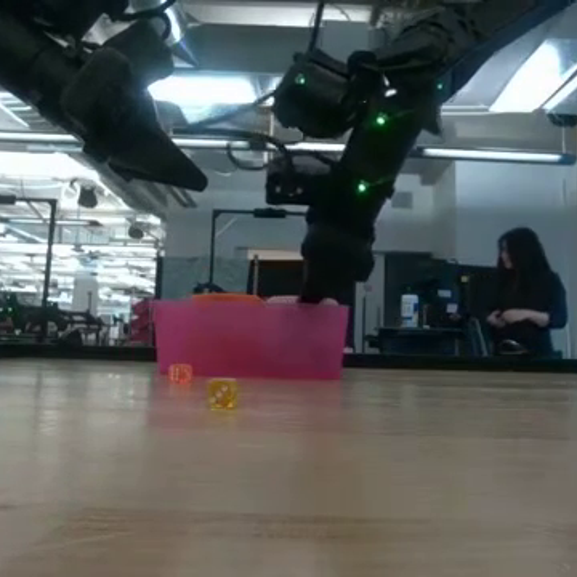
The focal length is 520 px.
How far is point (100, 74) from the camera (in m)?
0.349
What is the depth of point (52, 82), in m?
0.406
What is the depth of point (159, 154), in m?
0.427
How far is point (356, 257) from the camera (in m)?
0.428
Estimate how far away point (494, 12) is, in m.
0.448
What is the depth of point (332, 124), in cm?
48.4
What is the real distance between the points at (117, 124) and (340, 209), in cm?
19.9
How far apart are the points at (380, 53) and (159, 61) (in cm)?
18.8
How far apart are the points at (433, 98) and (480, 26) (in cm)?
6.8
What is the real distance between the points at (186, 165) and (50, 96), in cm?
11.4
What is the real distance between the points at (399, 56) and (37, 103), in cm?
29.4
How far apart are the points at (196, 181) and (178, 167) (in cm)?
1.8
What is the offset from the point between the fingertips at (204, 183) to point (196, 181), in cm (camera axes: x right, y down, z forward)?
-0.5, 0.1, -1.1
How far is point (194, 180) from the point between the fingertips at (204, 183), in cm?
1.3
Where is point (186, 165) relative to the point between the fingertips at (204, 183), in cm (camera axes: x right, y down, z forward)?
-1.1, -1.2, -1.5
